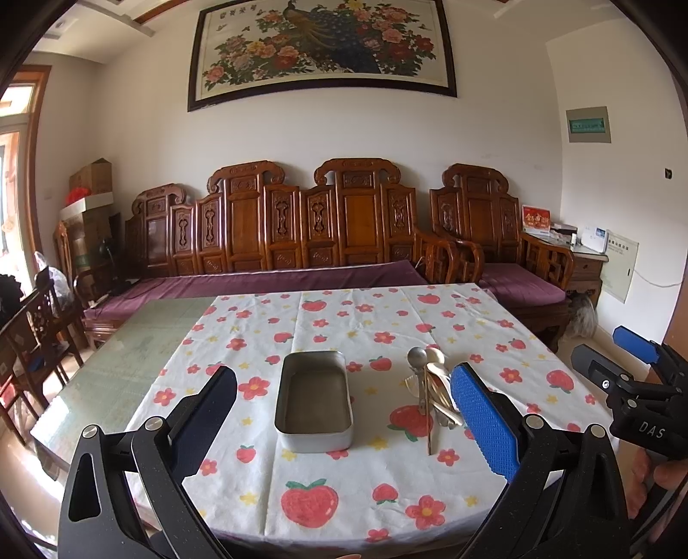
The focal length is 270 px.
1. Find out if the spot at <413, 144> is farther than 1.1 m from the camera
yes
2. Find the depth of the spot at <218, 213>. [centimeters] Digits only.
149.1
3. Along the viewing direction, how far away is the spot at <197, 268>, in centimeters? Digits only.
154.1
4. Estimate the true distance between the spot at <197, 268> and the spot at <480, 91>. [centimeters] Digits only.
230.5
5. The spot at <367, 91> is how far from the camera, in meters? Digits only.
1.296
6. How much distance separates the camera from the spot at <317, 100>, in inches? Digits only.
51.7
